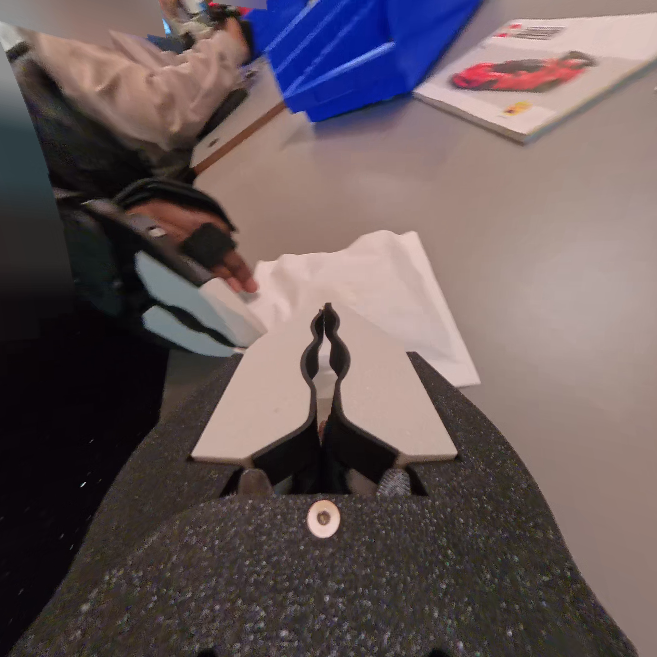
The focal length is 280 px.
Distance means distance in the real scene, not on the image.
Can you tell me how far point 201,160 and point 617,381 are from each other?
741 mm

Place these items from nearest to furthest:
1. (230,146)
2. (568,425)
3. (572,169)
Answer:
(568,425) → (572,169) → (230,146)

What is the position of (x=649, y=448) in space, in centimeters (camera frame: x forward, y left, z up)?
(10.7, -12.5, -4.7)

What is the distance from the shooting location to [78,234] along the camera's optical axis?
15.5cm

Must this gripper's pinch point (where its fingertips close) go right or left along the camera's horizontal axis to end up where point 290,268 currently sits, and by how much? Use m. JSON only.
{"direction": "left", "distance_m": 0.034}

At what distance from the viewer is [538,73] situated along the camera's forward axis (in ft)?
0.81

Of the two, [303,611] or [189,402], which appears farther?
[189,402]

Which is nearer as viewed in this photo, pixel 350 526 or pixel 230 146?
pixel 350 526

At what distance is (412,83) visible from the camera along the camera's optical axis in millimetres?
329

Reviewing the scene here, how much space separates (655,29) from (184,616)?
407 mm

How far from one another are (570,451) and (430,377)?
8.7 cm

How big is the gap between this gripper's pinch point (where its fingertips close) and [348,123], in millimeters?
371

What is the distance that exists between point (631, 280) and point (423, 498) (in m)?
0.17

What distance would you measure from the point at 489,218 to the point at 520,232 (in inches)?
0.99

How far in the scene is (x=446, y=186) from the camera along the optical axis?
235 mm

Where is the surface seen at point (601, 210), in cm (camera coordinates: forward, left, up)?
(16.4, -16.2, 7.0)

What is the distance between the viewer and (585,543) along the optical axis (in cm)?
10.3

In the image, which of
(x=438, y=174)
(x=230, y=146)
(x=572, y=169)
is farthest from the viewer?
(x=230, y=146)

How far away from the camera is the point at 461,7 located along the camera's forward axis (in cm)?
35.1

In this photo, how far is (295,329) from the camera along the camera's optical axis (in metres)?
0.11

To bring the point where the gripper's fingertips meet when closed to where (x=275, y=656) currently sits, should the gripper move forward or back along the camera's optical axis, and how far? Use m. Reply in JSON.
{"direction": "back", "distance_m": 0.107}

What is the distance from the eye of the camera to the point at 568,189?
0.18m

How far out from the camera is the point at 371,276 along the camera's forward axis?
0.726 ft

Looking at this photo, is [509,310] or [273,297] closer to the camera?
[509,310]

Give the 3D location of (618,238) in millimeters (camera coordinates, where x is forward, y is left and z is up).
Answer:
(151, -159, 49)

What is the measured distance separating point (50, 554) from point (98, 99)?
91.5 cm

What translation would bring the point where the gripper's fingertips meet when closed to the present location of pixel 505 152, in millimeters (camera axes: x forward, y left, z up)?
(79, -144, 132)
